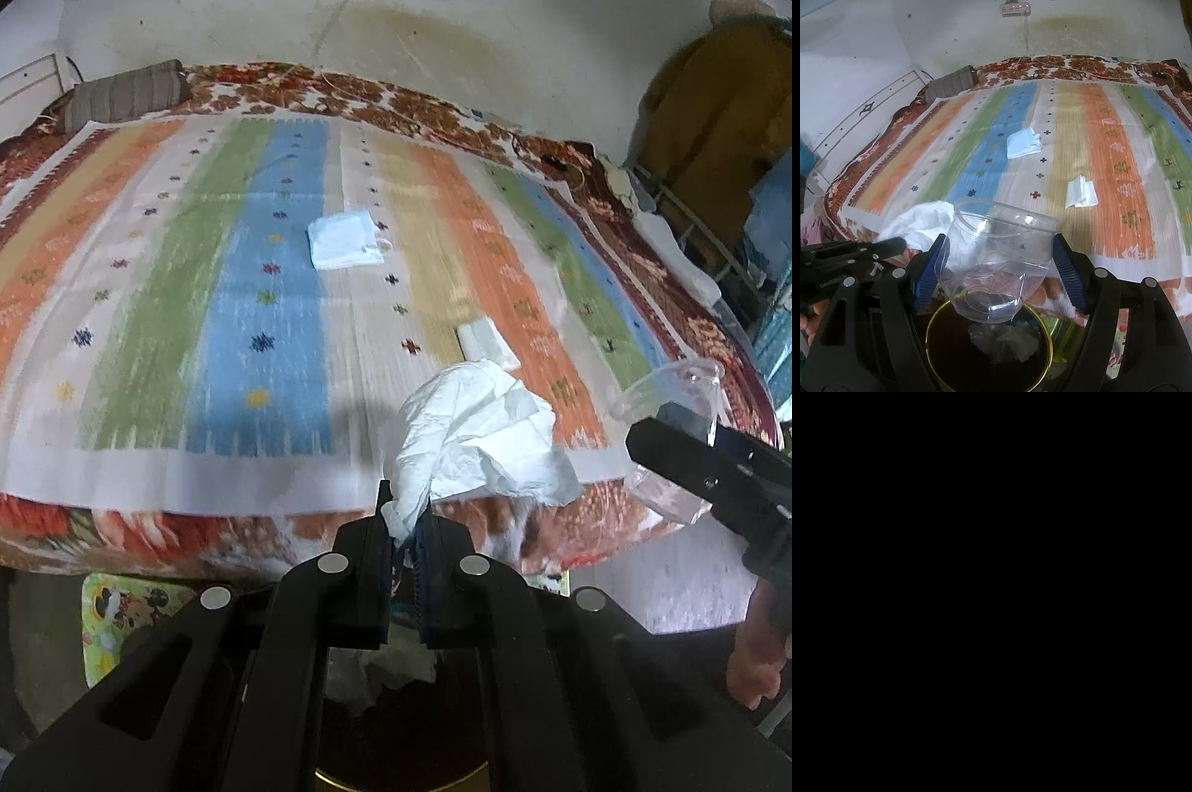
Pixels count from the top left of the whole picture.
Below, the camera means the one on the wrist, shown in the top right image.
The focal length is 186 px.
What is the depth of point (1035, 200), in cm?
35.4
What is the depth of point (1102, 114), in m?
0.497
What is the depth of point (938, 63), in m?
1.187
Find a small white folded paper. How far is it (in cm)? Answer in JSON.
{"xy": [1080, 192], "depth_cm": 31.1}
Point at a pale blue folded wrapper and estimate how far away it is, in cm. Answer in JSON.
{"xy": [1022, 143], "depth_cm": 46.4}
